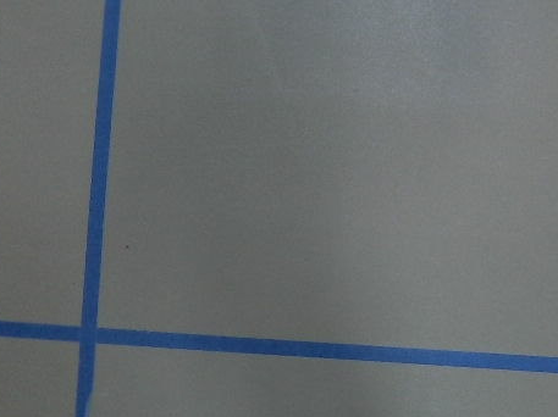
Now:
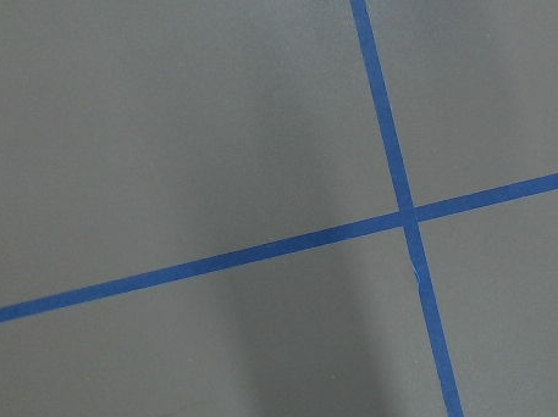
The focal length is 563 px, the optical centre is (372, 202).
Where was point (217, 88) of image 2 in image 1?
out of view
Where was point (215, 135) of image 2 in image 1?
[549, 230]
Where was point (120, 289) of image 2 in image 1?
[396, 356]
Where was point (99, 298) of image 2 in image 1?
[371, 358]
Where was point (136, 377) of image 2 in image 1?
out of view
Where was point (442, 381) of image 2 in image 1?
out of view
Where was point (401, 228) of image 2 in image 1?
out of view
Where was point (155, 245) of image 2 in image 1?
[449, 323]
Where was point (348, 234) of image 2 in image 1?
out of view
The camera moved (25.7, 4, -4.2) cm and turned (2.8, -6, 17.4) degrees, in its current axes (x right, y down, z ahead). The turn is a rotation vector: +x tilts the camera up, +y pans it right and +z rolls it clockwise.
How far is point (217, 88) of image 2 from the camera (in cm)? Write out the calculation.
In image 1: out of view, so can't triangulate
Estimated depth ≈ 38.3 cm
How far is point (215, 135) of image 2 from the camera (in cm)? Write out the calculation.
In image 1: (549, 230)
Lens distortion: small
Corrected for the turn = (549, 230) rotated by (-2.8, 6, -17.4) degrees = (620, 193)
Disparity in x = 620 − 215 = 405 px
Pixels from centre = 620 − 372 = 248 px
Depth = (focal length × move right − pixels from centre × move ahead) ÷ disparity = (563 × 25.7 − 248 × (-4.2)) ÷ 405 = (14469.1 − (-1041.6)) ÷ 405 = 15510.7 ÷ 405 = 38.3 cm
